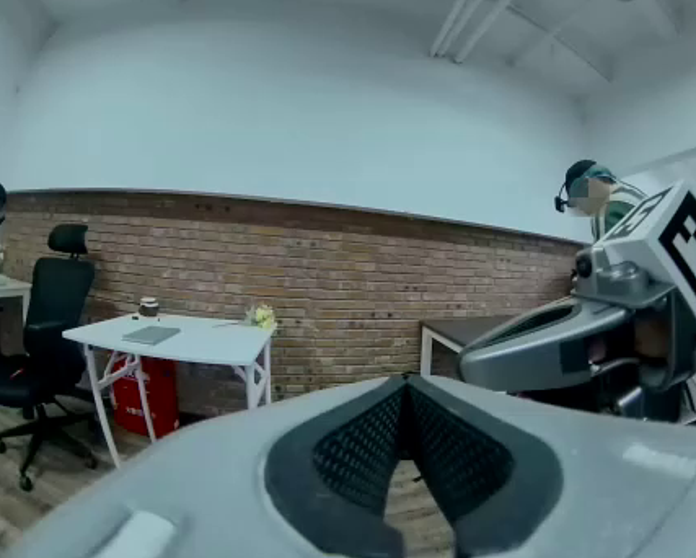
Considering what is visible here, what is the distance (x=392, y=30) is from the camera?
138.1 cm

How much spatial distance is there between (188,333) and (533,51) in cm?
323.7

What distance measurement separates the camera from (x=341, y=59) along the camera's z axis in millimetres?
1361

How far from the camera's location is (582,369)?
87 millimetres

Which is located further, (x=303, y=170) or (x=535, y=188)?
(x=535, y=188)

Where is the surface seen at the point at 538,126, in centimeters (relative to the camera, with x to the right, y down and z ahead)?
(166.0, -138.6, 153.2)

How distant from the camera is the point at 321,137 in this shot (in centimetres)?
136.9

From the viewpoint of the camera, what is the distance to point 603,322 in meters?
0.081

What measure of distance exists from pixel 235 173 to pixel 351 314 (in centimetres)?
106.8

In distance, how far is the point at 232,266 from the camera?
4.824ft

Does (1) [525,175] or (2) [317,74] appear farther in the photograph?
(1) [525,175]

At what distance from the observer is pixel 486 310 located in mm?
1649

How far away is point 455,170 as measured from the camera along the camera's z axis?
1.457 m

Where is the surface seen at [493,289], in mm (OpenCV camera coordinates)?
(1088, 99, 1655)

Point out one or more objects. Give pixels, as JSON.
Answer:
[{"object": "desk", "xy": [168, 332]}]

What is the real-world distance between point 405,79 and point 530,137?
1199 millimetres

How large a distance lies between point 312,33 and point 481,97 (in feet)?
4.628
